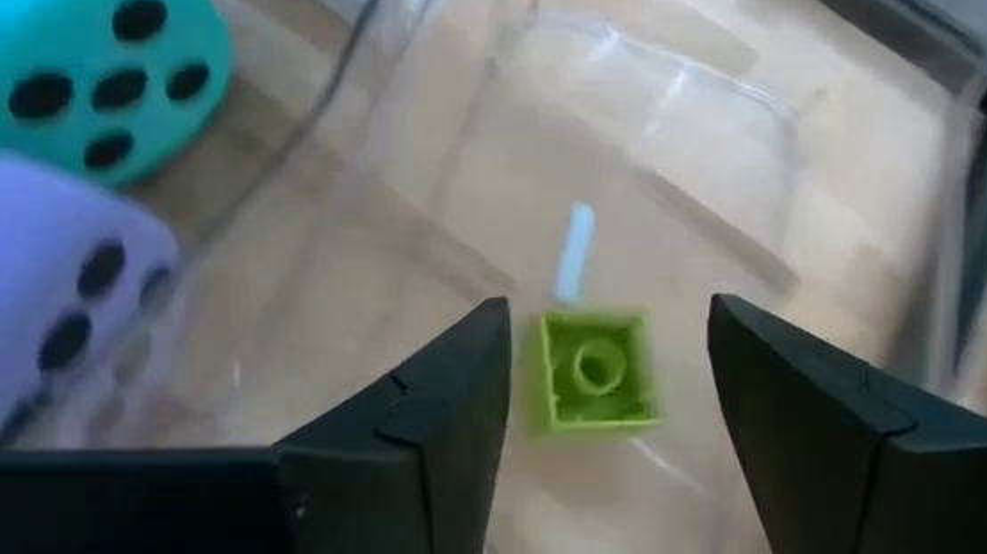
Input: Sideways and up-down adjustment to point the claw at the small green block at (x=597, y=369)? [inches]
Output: 0.0 inches left / 2.4 inches down
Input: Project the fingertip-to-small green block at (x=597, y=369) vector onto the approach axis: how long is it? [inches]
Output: 3.1 inches
